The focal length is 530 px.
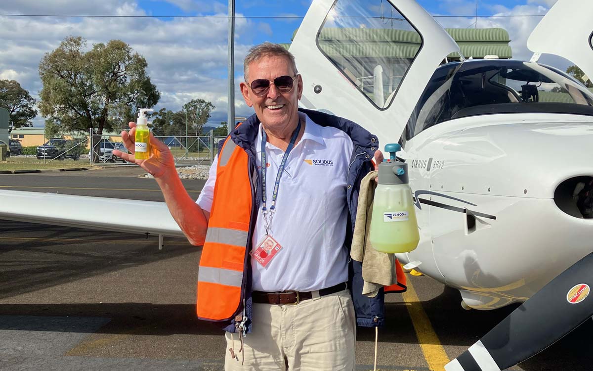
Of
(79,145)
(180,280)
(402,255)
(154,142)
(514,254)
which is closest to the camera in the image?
(154,142)

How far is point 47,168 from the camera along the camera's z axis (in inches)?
1011

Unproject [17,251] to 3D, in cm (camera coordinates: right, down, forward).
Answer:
(-380, 89, 714)

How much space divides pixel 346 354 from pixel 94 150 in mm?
30376

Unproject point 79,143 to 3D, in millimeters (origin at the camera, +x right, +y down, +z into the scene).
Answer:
(-13315, -2590, 32250)

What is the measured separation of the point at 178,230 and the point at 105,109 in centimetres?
3649

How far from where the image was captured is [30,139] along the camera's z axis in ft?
261

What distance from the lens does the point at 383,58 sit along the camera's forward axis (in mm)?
4211

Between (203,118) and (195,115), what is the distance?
79.7 inches

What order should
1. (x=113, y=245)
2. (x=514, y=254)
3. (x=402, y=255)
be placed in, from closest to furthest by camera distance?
(x=514, y=254), (x=402, y=255), (x=113, y=245)

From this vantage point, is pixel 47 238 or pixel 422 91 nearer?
pixel 422 91

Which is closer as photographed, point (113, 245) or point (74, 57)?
point (113, 245)

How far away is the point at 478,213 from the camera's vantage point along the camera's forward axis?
259cm

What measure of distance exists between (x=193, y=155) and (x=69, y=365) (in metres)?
26.3

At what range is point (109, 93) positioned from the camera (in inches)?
1467

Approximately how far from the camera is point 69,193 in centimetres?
1403

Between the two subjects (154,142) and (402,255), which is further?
(402,255)

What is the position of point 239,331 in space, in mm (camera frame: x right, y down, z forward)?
(-211, 539, 1943)

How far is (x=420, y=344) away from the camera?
396 cm

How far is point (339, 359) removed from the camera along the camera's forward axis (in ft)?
6.41

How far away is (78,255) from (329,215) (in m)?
5.85

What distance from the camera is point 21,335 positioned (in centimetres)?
405

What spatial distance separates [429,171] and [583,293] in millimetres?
1178
